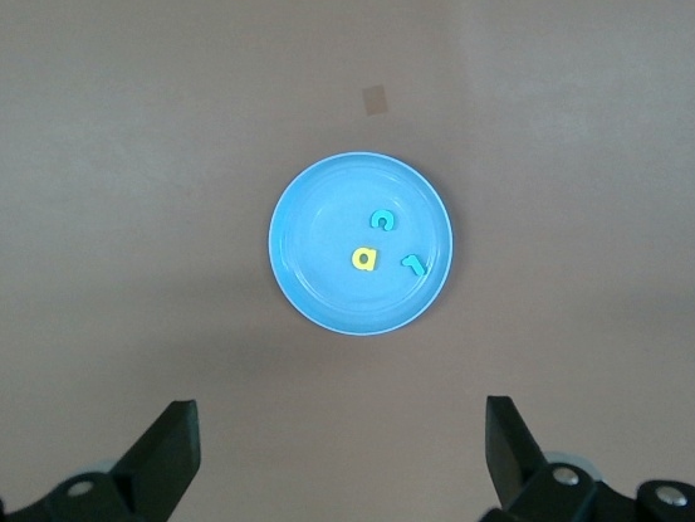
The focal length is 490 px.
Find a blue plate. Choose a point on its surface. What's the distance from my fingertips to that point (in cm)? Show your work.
Where the fingertips would meet: pixel (345, 409), depth ≈ 16.4 cm
Blue plate: pixel (360, 233), depth ≈ 54.1 cm
Forward = object depth - fingertip depth = 54.1 - 16.4 = 37.7 cm
Right of the fingertips ≈ -0.7 cm
Down from the fingertips ≈ -5.4 cm
Total distance = √(forward² + right² + down²) = √(37.7² + (-0.7)² + (-5.4)²) = 38.1 cm
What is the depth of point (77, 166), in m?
0.557
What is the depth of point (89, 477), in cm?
10.7
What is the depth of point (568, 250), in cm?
53.3
